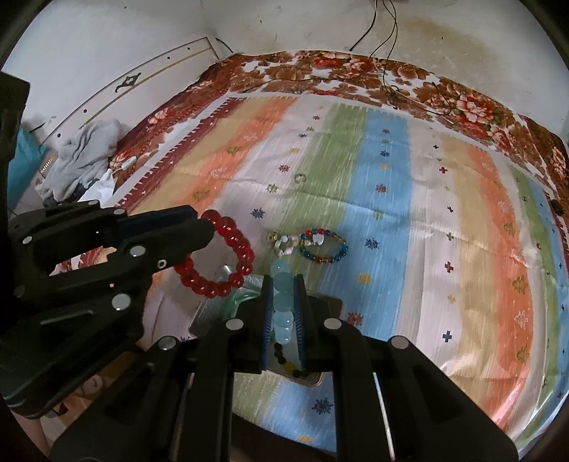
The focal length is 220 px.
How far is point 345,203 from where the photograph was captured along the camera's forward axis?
361 mm

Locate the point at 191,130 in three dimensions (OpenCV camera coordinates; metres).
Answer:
(-0.282, -0.303, 0.575)

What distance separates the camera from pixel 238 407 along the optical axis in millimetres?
200

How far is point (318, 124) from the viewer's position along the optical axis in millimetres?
511

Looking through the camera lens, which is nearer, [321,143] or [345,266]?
[345,266]

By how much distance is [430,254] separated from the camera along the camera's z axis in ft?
0.949

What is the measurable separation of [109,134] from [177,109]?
0.945ft

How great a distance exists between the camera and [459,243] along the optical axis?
291 millimetres

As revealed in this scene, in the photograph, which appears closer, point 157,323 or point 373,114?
point 157,323

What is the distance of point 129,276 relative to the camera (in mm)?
67

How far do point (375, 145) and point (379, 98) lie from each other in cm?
31.5

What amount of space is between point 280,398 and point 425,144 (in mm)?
614

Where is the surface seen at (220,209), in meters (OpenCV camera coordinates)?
(-0.113, -0.036, 0.376)

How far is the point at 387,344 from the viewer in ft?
0.214

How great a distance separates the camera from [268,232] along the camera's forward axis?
0.345 m

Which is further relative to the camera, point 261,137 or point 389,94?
point 389,94

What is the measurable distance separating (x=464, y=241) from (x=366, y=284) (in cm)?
21.6
